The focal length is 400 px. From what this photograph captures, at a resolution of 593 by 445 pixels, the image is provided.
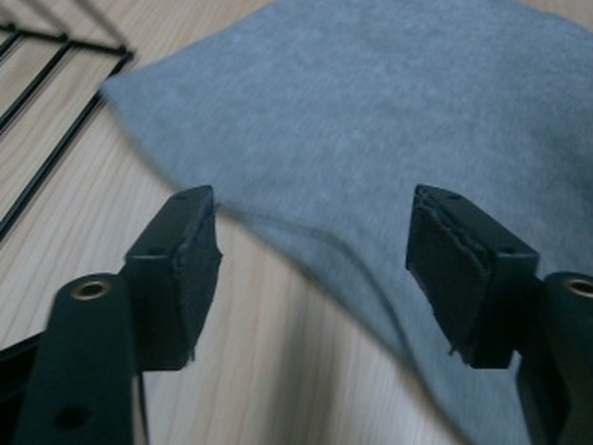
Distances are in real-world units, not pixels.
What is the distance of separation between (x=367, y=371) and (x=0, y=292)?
13.4 centimetres

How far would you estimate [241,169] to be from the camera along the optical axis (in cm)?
17.5

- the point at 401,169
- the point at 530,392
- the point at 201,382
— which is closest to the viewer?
the point at 530,392

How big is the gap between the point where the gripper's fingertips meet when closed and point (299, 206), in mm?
57

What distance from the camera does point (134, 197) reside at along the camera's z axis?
0.17 m

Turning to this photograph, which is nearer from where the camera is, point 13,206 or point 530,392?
point 530,392

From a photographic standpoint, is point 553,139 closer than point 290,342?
No

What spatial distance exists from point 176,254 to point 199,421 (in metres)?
0.07

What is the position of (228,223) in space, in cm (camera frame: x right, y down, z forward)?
(-2.8, 0.0, 16.4)

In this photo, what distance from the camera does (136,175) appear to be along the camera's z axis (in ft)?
0.56

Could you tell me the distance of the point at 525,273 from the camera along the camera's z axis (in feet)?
0.24

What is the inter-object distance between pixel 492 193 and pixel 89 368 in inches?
6.79

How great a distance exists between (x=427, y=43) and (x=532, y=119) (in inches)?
2.83

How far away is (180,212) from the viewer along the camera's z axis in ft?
0.30

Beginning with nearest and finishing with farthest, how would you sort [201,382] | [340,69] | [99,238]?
[201,382], [99,238], [340,69]

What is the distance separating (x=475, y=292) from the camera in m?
0.08

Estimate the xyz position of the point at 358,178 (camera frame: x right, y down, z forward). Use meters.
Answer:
(0.027, -0.019, 0.177)

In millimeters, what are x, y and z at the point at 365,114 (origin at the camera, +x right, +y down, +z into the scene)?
(34, -53, 198)

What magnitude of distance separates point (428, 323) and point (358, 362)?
1.14 inches

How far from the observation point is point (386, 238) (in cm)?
16.3

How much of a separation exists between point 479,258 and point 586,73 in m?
0.21

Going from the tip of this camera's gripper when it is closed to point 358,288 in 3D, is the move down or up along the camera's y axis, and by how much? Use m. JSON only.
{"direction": "down", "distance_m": 0.023}

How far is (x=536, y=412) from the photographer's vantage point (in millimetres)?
69

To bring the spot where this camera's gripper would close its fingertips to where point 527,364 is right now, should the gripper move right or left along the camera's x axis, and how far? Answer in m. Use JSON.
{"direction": "right", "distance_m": 0.036}

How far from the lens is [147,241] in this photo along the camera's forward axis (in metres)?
0.08

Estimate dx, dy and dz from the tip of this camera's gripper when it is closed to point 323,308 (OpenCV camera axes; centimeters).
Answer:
(0.3, 3.0, 3.6)
